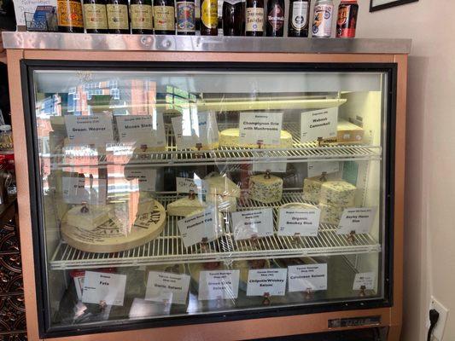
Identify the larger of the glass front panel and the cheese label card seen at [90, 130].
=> glass front panel
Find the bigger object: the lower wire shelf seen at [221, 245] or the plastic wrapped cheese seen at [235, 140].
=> lower wire shelf
